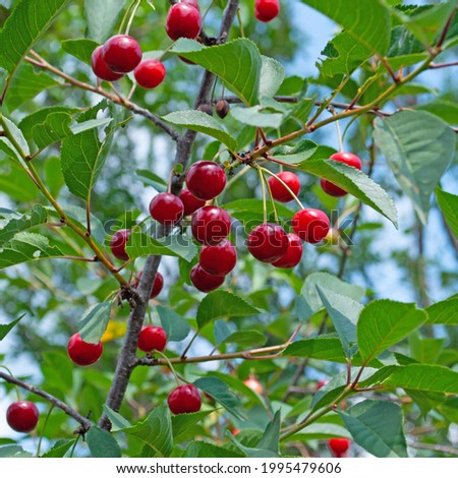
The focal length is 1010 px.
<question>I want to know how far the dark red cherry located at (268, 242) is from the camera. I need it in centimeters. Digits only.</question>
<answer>47.1</answer>
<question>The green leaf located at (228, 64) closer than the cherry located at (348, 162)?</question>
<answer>yep</answer>
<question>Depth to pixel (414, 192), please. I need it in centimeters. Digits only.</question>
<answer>35.5</answer>
